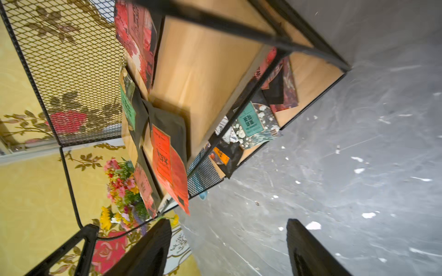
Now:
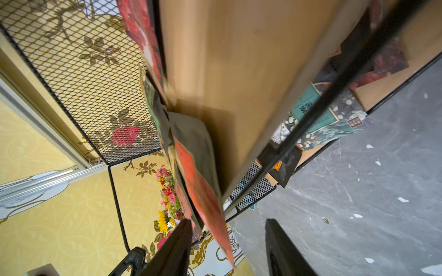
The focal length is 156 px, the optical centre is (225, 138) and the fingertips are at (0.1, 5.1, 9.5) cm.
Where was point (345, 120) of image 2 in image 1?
[268, 130]
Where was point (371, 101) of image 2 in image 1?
[282, 121]
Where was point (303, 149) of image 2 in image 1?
[244, 148]
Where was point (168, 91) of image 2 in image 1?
[152, 92]
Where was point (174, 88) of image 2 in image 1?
[156, 92]
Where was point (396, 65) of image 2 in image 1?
[293, 103]
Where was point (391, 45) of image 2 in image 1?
[291, 91]
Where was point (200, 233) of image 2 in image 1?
[158, 207]
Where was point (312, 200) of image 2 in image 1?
[249, 188]
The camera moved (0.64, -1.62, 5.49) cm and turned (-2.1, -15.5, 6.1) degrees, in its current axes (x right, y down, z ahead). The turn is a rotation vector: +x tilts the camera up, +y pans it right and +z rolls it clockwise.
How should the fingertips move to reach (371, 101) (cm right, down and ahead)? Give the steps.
Same point in image 1: (282, 121)
Lens distortion: small
Corrected for the turn = (282, 121) rotated by (2.1, 15.5, -6.1) degrees = (334, 103)
Parallax in x = 334 − 371 = -37 px
Pixels from centre = 334 − 225 = 109 px
Depth = (focal length × move right − pixels from centre × move ahead) ÷ parallax = (156 × 0.64 − 109 × 5.49) ÷ (-37) = (99.84 − 598.41) ÷ (-37) = -498.57 ÷ (-37) = 13.5 cm
Right of the camera ≈ 12.6 cm
Down from the camera ≈ -3.0 cm
From the fingertips = (right, down, depth) − fingertips = (12.6, -3.0, 13.5) − (0.1, 5.1, 9.5) = (12.5, -8.1, 4.0) cm
Between the fingers? no
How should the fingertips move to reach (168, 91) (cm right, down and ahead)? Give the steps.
Same point in image 1: (152, 92)
Lens distortion: small
Corrected for the turn = (152, 92) rotated by (2.1, 15.5, -6.1) degrees = (194, 95)
Parallax in x = 194 − 168 = 26 px
Pixels from centre = 194 − 225 = -31 px
Depth = (focal length × move right − pixels from centre × move ahead) ÷ parallax = (156 × 0.64 − (-31) × 5.49) ÷ 26 = (99.84 − (-170.19)) ÷ 26 = 270.03 ÷ 26 = 10.4 cm
Right of the camera = (x − centre x) × depth ÷ focal length = (168 − 225) × 10.4 ÷ 156 = -3.8 cm
Down from the camera = (y − centre y) × depth ÷ focal length = (91 − 138) × 10.4 ÷ 156 = -3.1 cm
From the fingertips = (right, down, depth) − fingertips = (-3.8, -3.1, 10.4) − (0.1, 5.1, 9.5) = (-3.9, -8.2, 0.9) cm
Between the fingers? no
